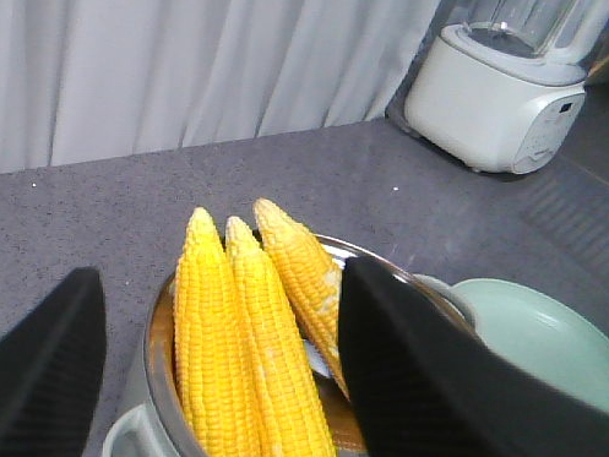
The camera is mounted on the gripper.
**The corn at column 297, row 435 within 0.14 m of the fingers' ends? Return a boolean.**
false

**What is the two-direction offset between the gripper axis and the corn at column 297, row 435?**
right: 0.050 m; down: 0.226 m

